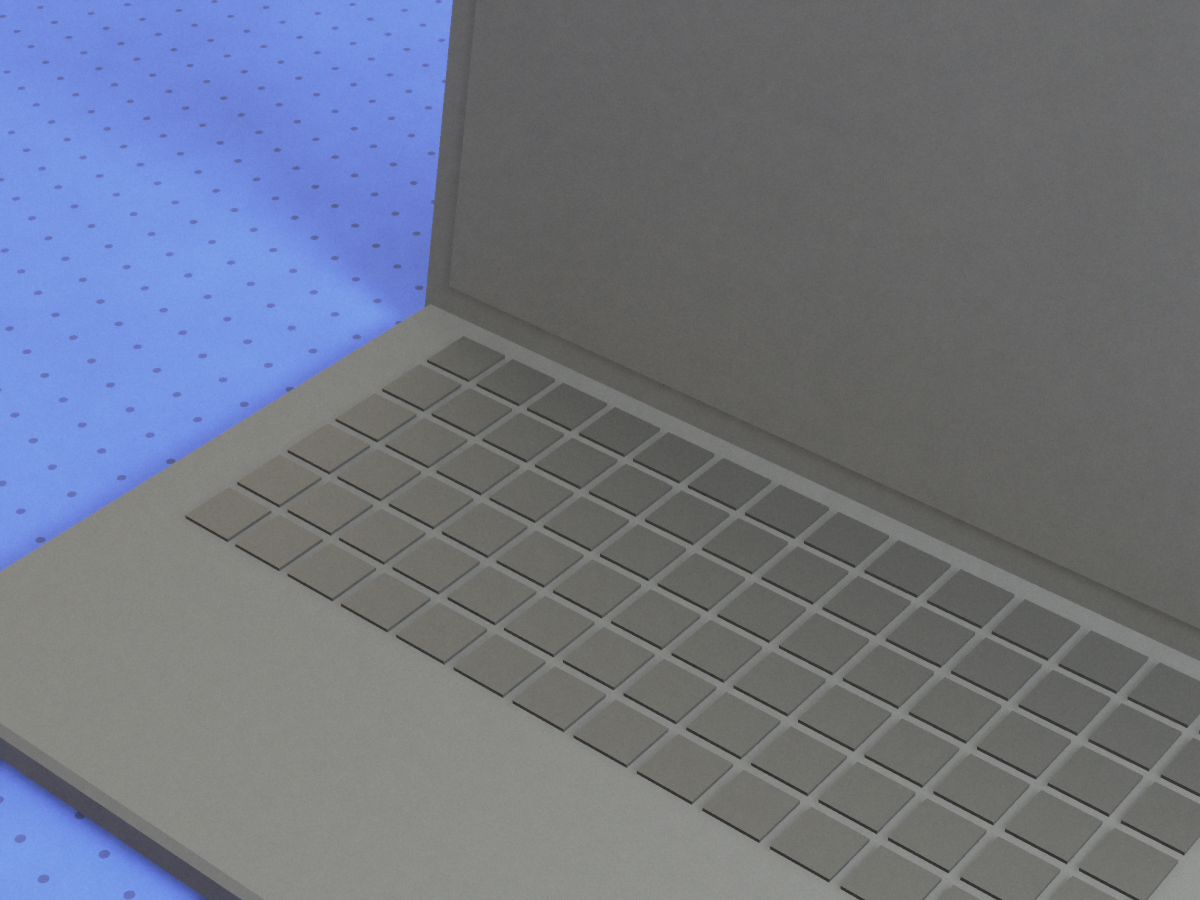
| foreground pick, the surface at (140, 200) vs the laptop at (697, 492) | the laptop at (697, 492) |
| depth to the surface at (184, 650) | 579 millimetres |
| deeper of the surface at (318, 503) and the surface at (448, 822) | the surface at (318, 503) |
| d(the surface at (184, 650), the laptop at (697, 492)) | 144 millimetres |
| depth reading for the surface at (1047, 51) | 552 millimetres |
